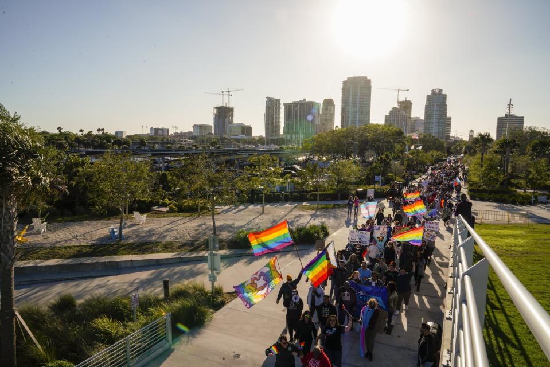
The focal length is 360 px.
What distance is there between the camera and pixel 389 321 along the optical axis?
995 cm

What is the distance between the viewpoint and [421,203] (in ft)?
59.4

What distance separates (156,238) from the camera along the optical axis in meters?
20.1

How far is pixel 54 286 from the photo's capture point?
47.6 feet

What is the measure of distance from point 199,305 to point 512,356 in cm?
808

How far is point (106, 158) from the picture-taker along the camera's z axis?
879 inches

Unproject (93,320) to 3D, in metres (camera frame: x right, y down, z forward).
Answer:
(-5.25, 3.95, 10.38)

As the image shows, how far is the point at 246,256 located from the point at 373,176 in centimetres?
3671

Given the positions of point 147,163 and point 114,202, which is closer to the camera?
point 114,202

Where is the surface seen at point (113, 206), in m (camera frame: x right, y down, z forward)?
(-9.13, 1.28, 20.38)

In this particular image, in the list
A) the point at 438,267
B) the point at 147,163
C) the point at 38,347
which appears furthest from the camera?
the point at 147,163

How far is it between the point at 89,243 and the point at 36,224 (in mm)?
4631

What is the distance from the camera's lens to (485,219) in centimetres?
2702

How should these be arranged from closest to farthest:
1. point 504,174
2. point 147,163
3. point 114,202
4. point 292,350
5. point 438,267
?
1. point 292,350
2. point 438,267
3. point 114,202
4. point 147,163
5. point 504,174

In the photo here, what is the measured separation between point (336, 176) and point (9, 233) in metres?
30.9

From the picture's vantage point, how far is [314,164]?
116ft

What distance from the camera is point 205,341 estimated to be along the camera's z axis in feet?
31.3

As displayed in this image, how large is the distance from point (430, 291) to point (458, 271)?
867 centimetres

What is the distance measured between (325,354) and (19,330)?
830cm

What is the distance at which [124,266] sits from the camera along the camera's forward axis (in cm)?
1642

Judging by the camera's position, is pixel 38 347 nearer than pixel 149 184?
Yes

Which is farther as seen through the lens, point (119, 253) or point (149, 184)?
point (149, 184)

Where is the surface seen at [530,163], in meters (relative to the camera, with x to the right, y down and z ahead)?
(35.99, -2.79, 50.69)
